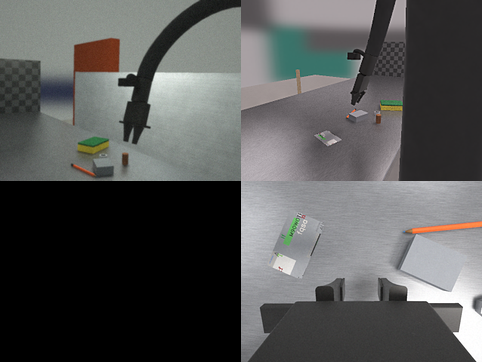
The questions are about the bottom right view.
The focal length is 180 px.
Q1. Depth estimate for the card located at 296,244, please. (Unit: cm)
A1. 25.4 centimetres

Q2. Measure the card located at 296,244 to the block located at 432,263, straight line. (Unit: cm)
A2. 18.5 centimetres

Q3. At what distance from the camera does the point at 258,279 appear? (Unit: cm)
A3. 25.6 centimetres

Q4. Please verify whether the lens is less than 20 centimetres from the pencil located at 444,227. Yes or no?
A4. No

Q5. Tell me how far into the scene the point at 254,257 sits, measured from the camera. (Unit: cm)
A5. 25.7 centimetres

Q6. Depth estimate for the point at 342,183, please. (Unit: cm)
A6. 25.6 centimetres

